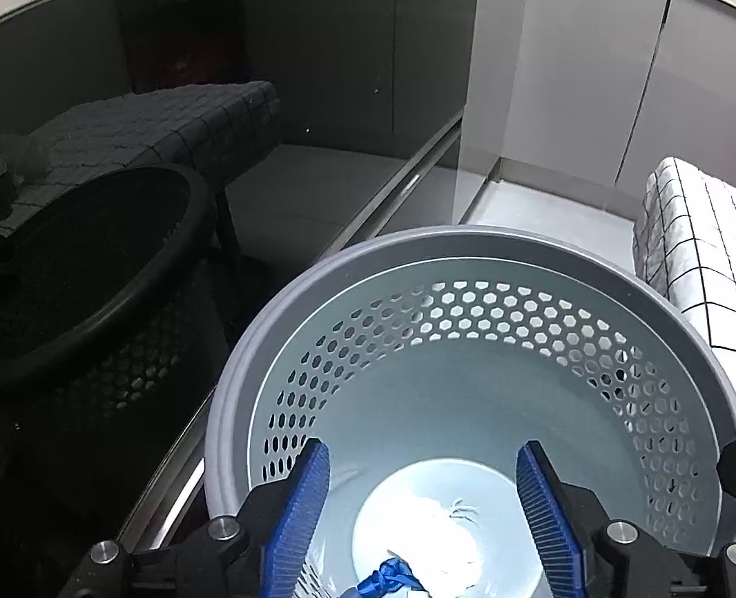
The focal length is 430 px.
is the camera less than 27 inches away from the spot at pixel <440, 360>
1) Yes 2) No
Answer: 1
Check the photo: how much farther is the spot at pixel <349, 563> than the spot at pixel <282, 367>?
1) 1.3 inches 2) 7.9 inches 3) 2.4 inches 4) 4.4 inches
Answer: 4
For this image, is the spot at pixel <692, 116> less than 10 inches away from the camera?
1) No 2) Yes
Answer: 1
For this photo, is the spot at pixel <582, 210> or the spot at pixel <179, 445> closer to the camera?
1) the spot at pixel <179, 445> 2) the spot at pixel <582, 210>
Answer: 1
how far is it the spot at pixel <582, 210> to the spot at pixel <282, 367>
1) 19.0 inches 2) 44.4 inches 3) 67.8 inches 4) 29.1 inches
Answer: 2
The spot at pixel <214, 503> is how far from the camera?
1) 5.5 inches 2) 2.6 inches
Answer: 1
